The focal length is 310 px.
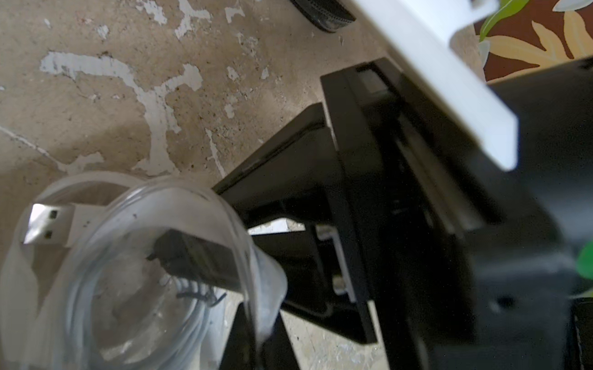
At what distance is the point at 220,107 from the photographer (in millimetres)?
164

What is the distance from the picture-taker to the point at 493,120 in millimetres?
63

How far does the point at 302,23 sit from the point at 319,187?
0.607 feet

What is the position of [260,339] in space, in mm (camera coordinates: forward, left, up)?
(80, 10, -36)

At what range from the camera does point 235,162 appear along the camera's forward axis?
16.9cm

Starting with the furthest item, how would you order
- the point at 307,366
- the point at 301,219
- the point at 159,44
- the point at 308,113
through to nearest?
the point at 307,366 → the point at 159,44 → the point at 308,113 → the point at 301,219

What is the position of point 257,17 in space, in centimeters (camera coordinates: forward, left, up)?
(18.9, 2.6, 10.3)

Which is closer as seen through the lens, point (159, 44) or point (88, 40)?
point (88, 40)

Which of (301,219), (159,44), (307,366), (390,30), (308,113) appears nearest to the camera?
(390,30)

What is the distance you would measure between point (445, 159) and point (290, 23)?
17.9 cm

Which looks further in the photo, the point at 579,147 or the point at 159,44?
the point at 159,44

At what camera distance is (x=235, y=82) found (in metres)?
0.173

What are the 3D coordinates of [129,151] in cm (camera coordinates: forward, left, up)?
(12.7, 7.5, 1.4)

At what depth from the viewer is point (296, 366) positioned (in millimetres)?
75

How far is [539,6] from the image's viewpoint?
0.558 meters

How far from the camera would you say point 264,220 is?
0.091 m

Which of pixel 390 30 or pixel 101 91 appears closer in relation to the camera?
pixel 390 30

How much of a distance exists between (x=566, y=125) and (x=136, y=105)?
146mm

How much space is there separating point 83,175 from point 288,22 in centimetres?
16.4

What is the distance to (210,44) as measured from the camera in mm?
161

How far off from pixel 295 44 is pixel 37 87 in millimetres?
161

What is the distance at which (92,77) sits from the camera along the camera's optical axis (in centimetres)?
11.7

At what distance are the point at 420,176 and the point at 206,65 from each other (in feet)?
0.430
